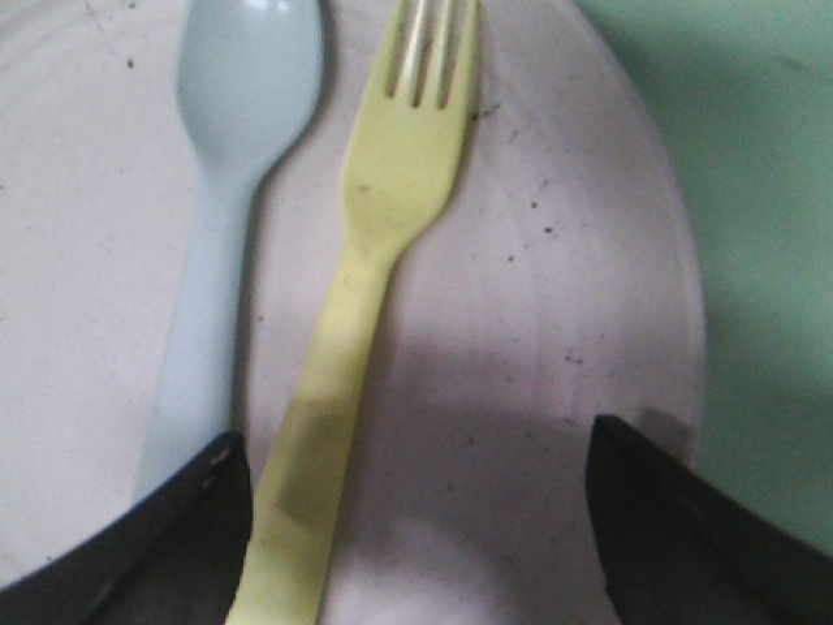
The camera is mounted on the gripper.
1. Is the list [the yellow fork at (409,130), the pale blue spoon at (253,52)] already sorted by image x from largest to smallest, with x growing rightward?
yes
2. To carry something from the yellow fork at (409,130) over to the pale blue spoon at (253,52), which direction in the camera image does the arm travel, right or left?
left
